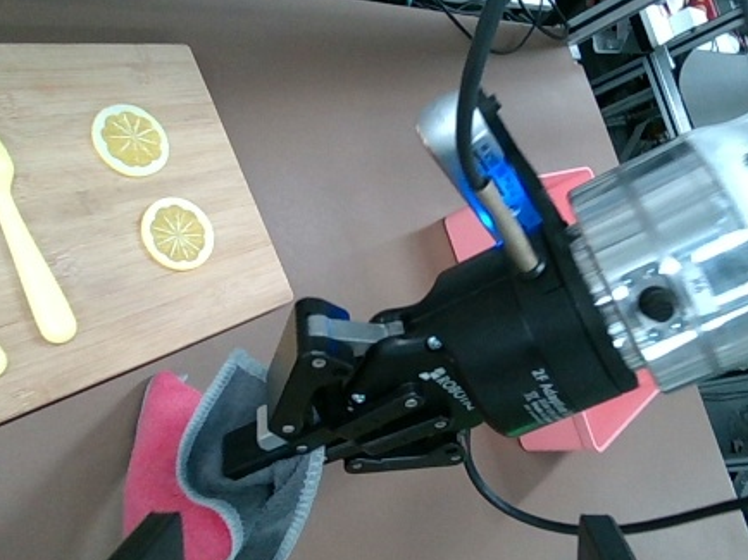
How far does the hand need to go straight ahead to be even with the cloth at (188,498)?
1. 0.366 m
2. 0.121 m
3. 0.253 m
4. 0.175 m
4.
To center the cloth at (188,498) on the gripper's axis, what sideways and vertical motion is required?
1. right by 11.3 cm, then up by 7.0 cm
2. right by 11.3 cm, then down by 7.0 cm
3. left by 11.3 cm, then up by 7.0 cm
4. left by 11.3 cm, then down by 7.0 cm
4.
